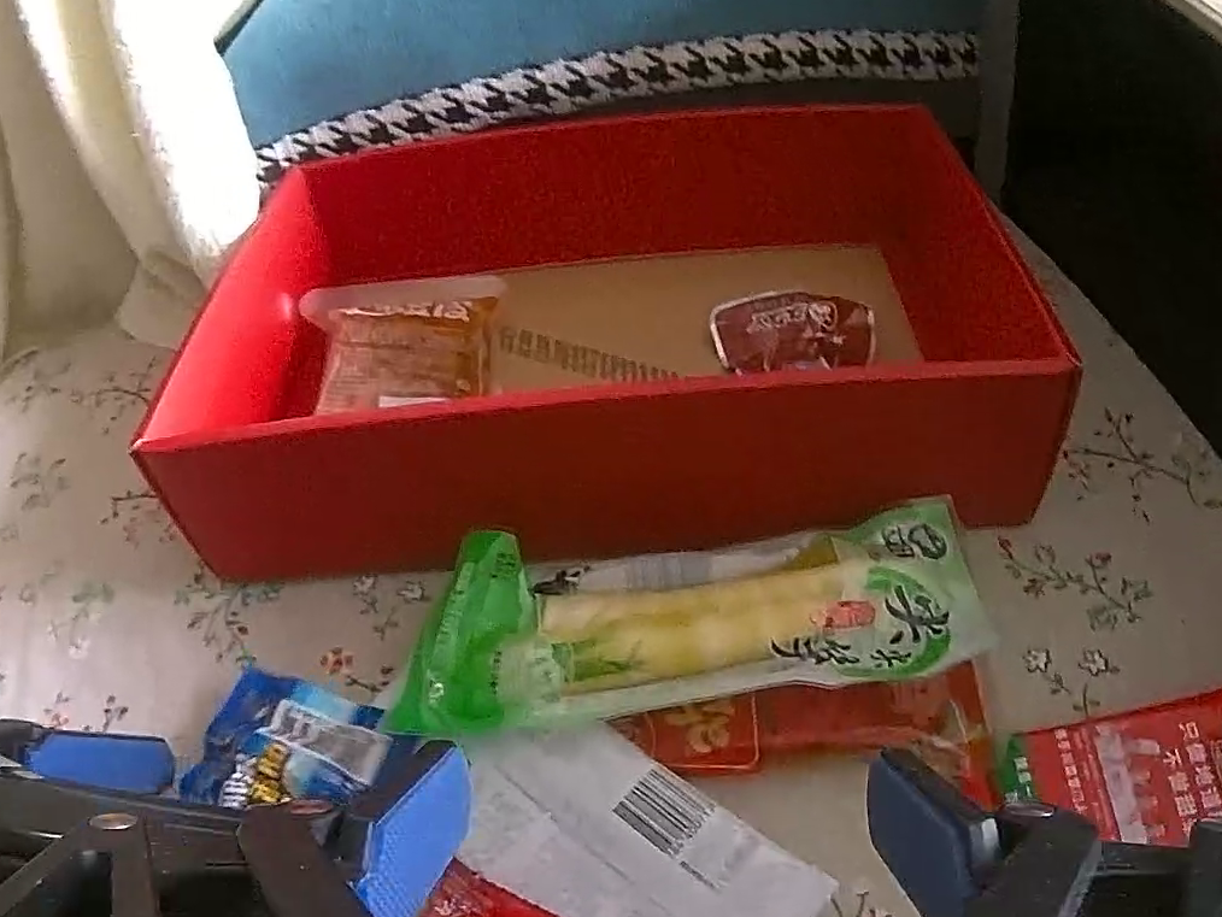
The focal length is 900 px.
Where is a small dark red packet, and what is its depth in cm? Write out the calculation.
Pixel: (789, 333)
Endpoints: (712, 336), (875, 326)
Apparent span = √((875 − 712)² + (336 − 326)²) = 163 px
True span ≈ 6.3 cm
Distance from the camera = focal length × true span ÷ apparent span = 900 × 6.3 ÷ 163 = 34.8 cm
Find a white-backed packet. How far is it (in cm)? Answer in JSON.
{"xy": [642, 852], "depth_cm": 21.3}
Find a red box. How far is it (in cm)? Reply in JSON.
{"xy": [604, 465], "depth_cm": 25.1}
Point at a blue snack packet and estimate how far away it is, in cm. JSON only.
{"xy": [289, 747], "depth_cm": 23.9}
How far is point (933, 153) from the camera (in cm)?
32.1
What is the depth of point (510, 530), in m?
0.270
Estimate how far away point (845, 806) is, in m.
0.228
